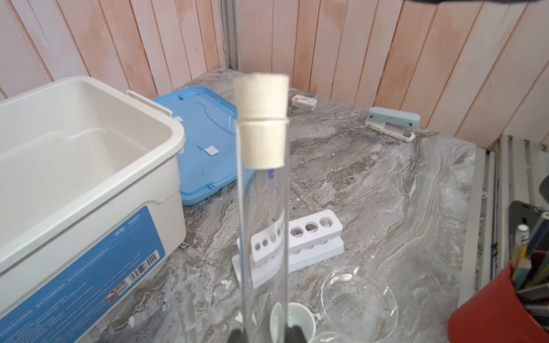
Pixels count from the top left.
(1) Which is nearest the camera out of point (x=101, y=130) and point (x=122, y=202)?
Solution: The closer one is point (x=122, y=202).
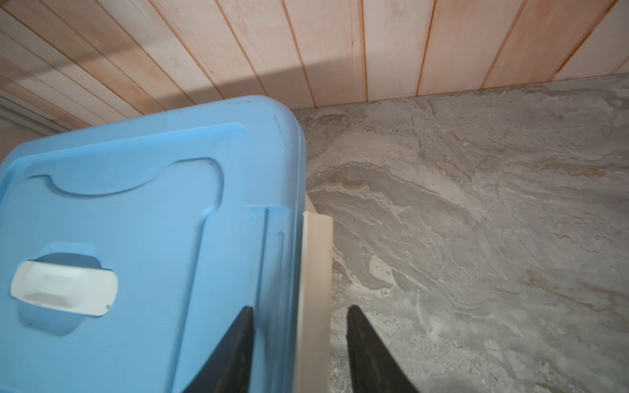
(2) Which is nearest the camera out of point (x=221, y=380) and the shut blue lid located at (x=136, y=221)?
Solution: The closer one is point (x=221, y=380).
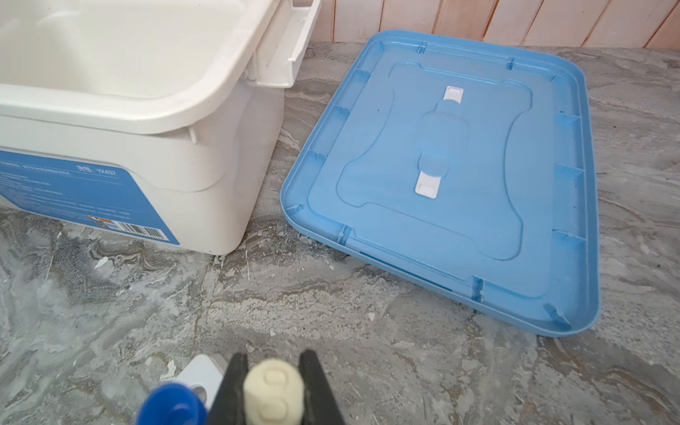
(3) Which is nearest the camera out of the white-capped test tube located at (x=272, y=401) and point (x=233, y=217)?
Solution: The closer one is the white-capped test tube located at (x=272, y=401).
